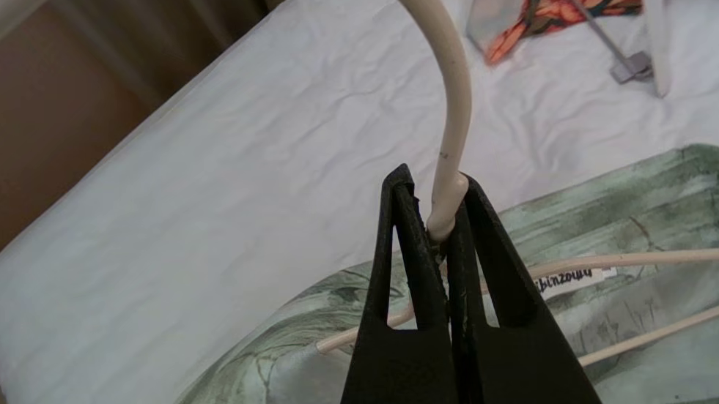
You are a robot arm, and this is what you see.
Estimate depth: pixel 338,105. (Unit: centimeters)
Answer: 73.2
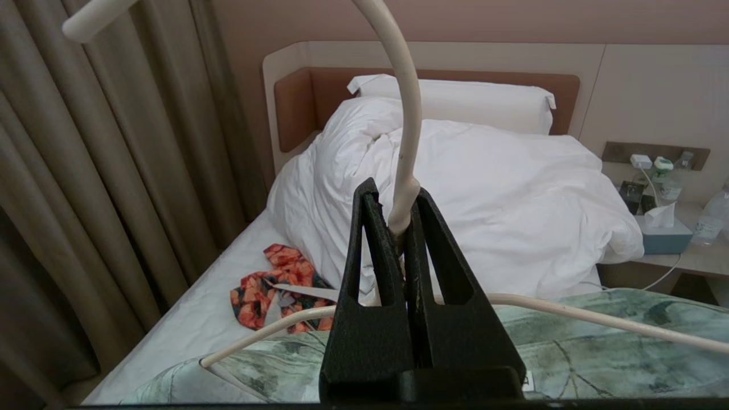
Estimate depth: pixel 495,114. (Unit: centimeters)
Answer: 124.1
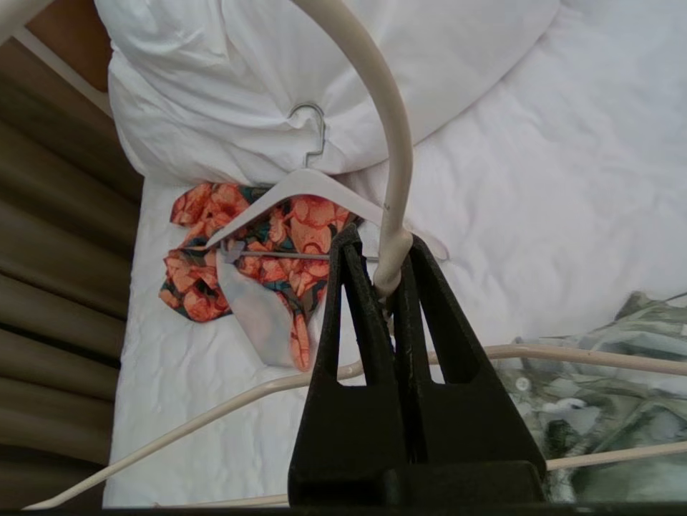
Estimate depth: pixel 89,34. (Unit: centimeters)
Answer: 119.3
